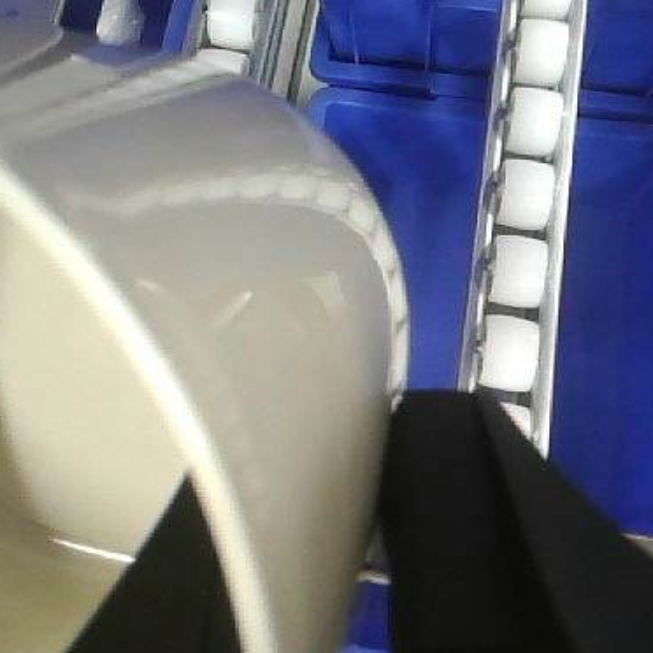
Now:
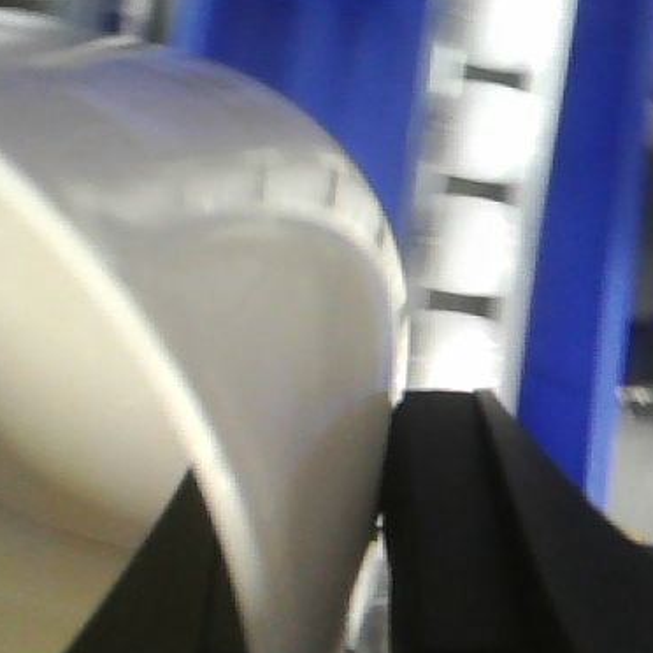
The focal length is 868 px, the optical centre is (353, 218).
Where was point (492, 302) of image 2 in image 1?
[537, 311]
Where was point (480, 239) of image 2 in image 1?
[527, 265]
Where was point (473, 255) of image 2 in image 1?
[522, 276]
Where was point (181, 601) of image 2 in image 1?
on the gripper
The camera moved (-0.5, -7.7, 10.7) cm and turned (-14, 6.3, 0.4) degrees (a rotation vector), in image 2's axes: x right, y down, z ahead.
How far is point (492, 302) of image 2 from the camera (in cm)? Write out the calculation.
Same point in image 1: (537, 311)
Lens distortion: small
With the camera's turn undone = (537, 311) rotated by (14, -6.3, -0.4) degrees = (439, 97)
Parallax in y = 97 - 302 = -205 px
Pixels from centre = 97 - 218 = -121 px
Depth = (focal length * move down - pixels from centre * move ahead) / parallax = (868 * (-7.7) - (-121) * 10.7) / (-205) = (-6683.6 - (-1294.7)) / (-205) = -5388.9 / (-205) = 26.3 cm
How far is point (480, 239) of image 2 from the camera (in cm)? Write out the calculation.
Same point in image 1: (527, 265)
Lens distortion: small
With the camera's turn undone = (527, 265) rotated by (14, -6.3, -0.4) degrees = (431, 51)
Parallax in y = 51 - 239 = -188 px
Pixels from centre = 51 - 218 = -167 px
Depth = (focal length * move down - pixels from centre * move ahead) / parallax = (868 * (-7.7) - (-167) * 10.7) / (-188) = (-6683.6 - (-1786.9)) / (-188) = -4896.7 / (-188) = 26.0 cm
